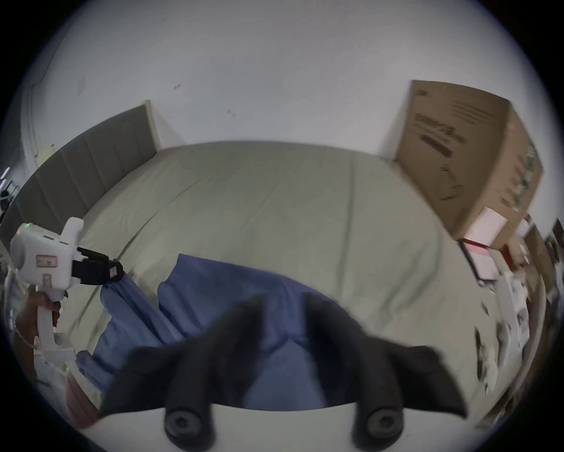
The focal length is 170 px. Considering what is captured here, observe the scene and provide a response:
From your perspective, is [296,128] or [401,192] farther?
[296,128]

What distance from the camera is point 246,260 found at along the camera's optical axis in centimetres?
30.2

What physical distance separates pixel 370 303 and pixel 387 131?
0.87m

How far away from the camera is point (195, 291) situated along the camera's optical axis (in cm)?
24.9

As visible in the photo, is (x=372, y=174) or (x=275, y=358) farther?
(x=372, y=174)

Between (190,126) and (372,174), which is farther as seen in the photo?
(190,126)

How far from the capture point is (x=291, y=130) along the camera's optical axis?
0.77 metres

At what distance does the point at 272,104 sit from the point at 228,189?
0.55 meters

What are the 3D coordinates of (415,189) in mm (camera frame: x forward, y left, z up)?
(559, -578, 158)

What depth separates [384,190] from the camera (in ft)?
1.68

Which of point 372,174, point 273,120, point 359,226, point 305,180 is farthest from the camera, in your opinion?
point 273,120

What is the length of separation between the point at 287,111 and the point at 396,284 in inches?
32.97

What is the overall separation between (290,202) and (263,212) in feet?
0.26

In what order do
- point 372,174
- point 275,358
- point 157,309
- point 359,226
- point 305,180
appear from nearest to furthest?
point 275,358 → point 157,309 → point 359,226 → point 305,180 → point 372,174

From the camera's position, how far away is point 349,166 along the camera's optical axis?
25.13 inches

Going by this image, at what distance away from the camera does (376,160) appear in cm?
73.5

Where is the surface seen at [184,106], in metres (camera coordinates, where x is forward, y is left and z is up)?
(0.698, 0.568, 0.694)

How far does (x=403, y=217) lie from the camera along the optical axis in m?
0.41

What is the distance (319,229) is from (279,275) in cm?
14.7

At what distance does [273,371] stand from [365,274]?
0.23 metres

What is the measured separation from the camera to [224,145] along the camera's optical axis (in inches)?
31.18

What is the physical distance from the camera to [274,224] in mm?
373

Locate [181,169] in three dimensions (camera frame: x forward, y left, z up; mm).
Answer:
(588, 420, 236)
